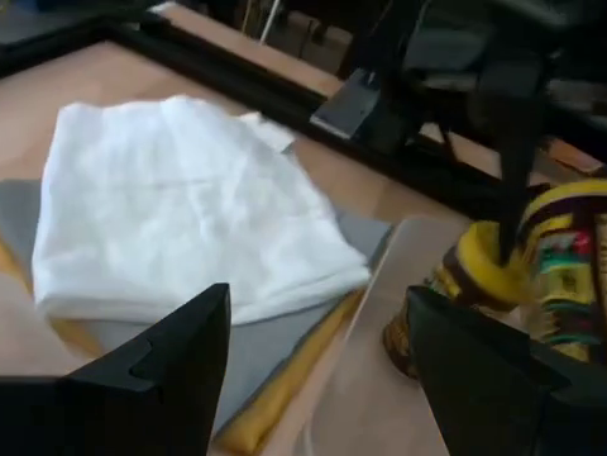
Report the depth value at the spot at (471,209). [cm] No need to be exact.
45 cm
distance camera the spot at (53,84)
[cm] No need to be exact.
40 cm
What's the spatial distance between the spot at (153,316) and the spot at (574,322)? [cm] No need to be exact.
21 cm
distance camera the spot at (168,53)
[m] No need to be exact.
0.48 m
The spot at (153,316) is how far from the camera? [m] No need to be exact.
0.25 m
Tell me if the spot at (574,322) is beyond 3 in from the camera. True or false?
true
